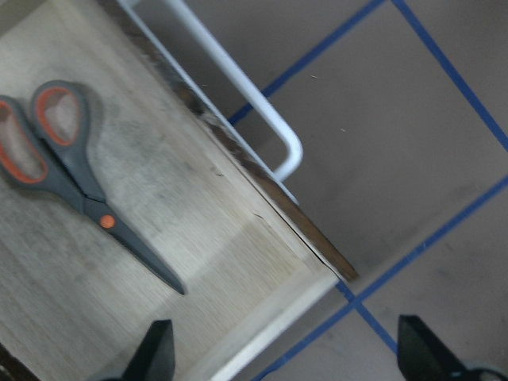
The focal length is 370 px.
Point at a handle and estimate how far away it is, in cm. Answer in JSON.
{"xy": [27, 163], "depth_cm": 26.8}
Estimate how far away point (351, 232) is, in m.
0.40
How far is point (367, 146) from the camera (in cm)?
39.0
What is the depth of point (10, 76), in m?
0.27
